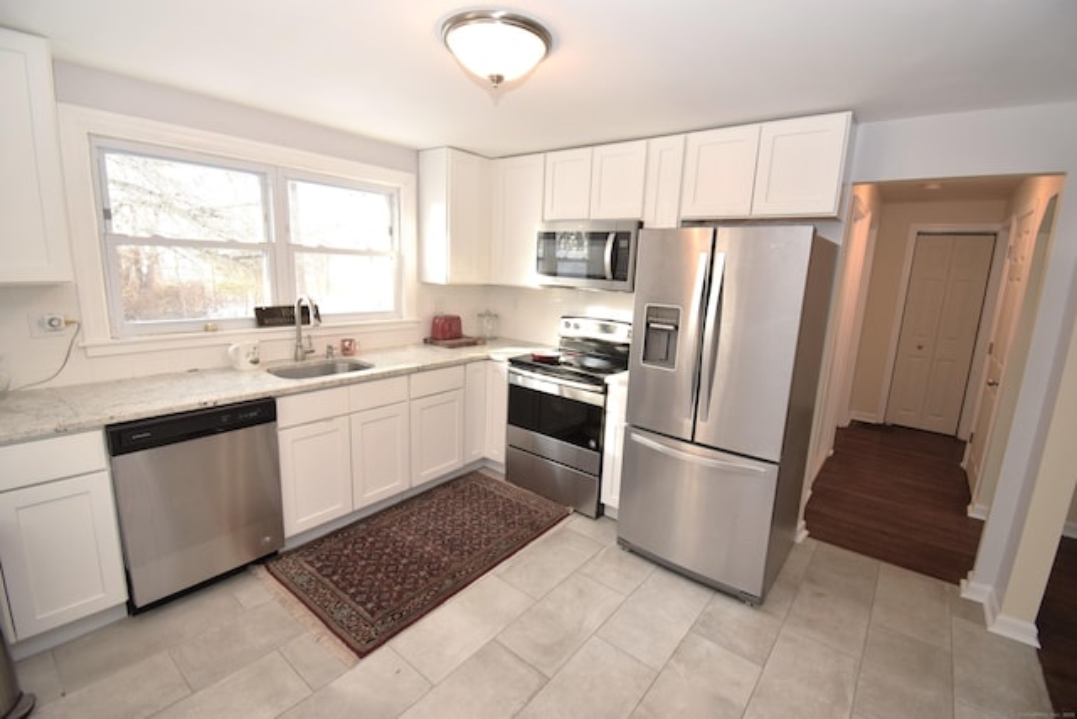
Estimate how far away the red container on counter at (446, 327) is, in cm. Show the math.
Edge pixels: (430, 327), (462, 327)
Real span ≈ 26.2 cm
Span in pixels = 462 − 430 = 32 px
Focal length ≈ 480 px
Depth = focal length × real span / span in pixels = 480 × 26.2 / 32 = 393.0 cm
